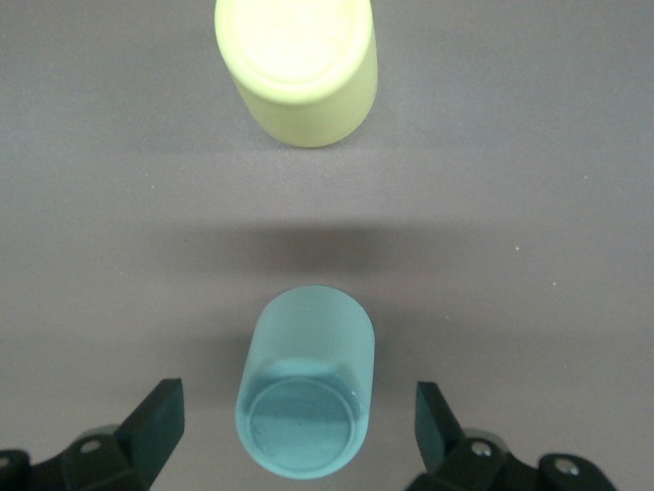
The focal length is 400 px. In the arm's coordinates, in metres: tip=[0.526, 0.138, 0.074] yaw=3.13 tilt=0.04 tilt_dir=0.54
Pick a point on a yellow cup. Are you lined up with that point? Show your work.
Yellow cup: pixel (300, 56)
Going straight down, the gripper lands at: (303, 391)
Offset right in the image ≈ 0.002 m
Offset up in the image ≈ 0.129 m
Image right, in the arm's axes = (cos(yaw), sin(yaw)) = (cos(3.13), sin(3.13)) = (-1.000, 0.012)
Image up, in the arm's axes = (-sin(yaw), cos(yaw)) = (-0.012, -1.000)
Move = offset right × image right + offset up × image up = 0.002 × (-1.000, 0.012) + 0.129 × (-0.012, -1.000) = (-0.004, -0.129) m
Target = tip + move = (0.526, 0.138) + (-0.004, -0.129) = (0.522, 0.009) m
Distance to move = √((-0.004)² + (-0.129)²) = 0.129 m
Lined up (within 0.02 m)? 0.129 ≥ 0.02, so no
